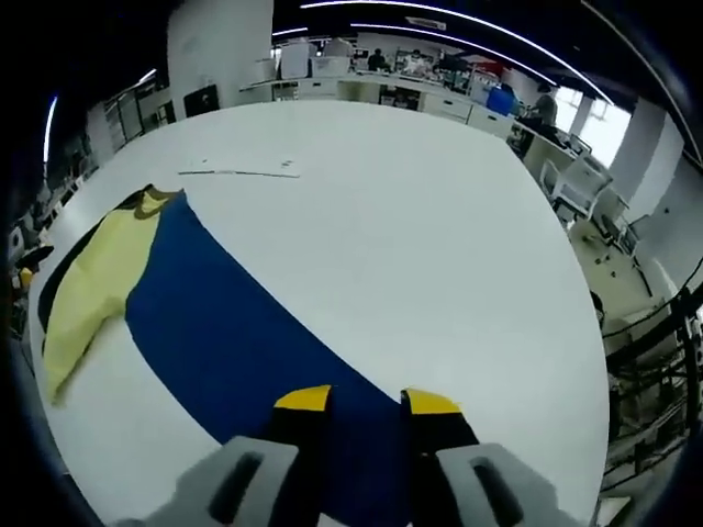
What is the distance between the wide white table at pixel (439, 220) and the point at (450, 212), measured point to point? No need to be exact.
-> 0.03 m
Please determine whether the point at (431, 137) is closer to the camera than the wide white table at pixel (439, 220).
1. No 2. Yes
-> 1. No
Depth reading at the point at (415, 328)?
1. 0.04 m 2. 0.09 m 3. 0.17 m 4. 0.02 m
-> 3. 0.17 m
